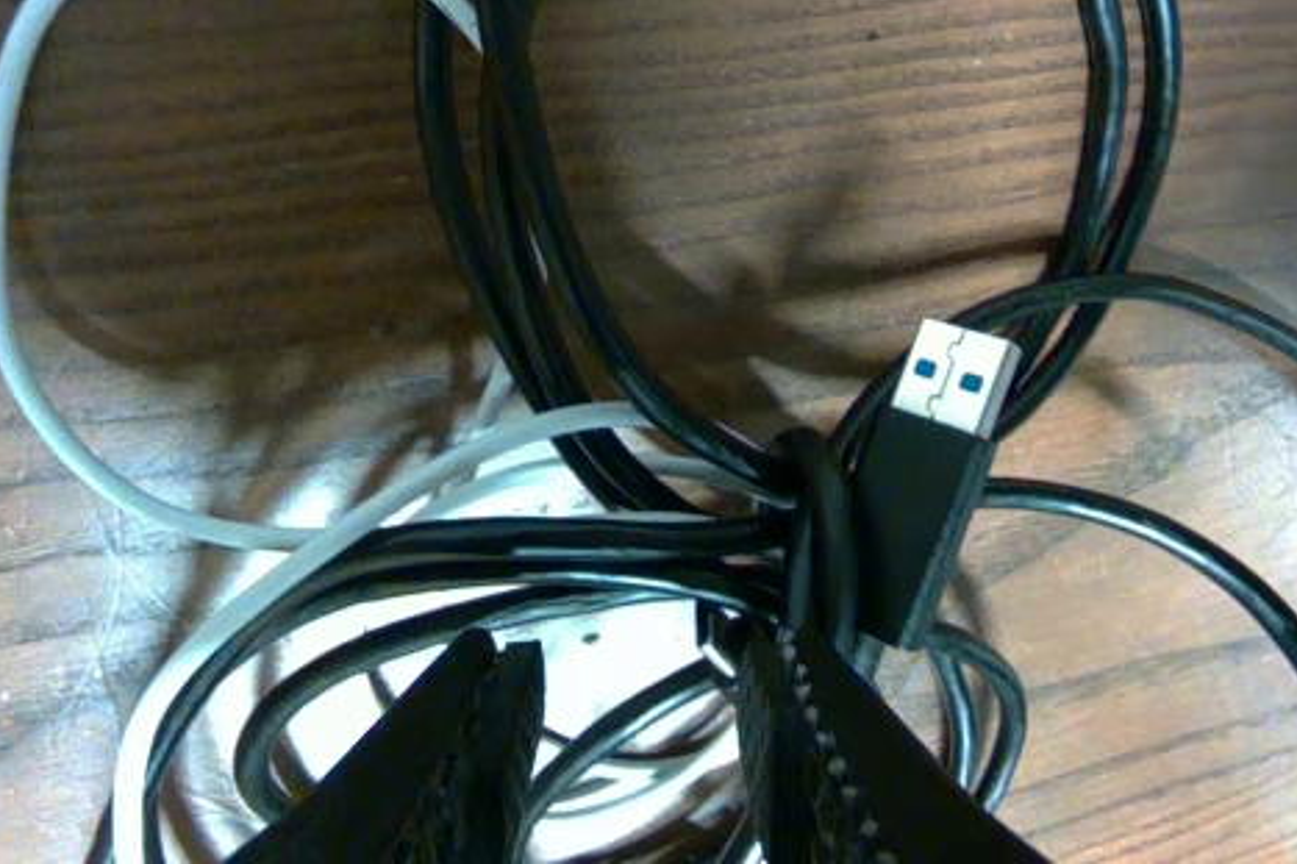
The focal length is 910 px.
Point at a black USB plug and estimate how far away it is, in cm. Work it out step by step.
Location: (929, 448)
Edge pixels: (865, 632), (972, 331)
Apparent size = sqrt((972 - 865)**2 + (632 - 331)**2) = 319 px
Real size ~ 3.9 cm
Depth = focal length * real size / apparent size = 910 * 3.9 / 319 = 11.1 cm
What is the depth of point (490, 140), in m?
0.12
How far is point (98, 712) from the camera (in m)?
0.13
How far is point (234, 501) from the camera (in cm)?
12.6
